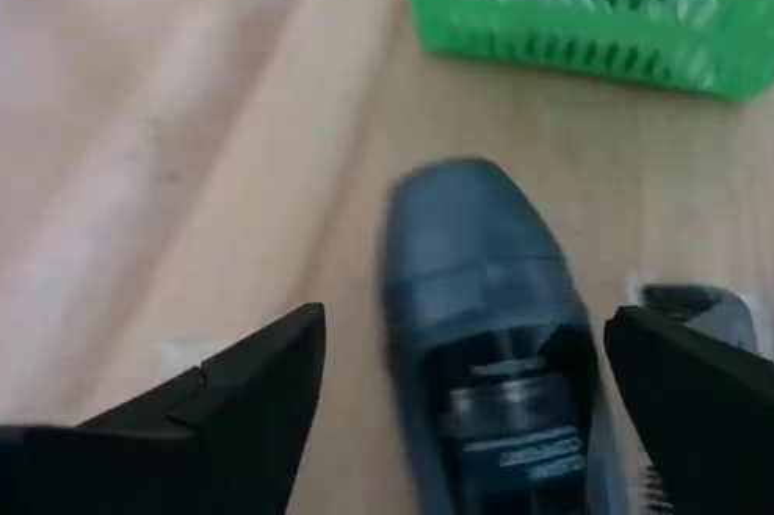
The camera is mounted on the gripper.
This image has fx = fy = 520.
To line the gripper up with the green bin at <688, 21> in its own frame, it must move 6.3 centimetres up.
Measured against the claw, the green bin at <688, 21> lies right.
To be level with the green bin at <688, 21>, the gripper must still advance 7.9 centimetres.
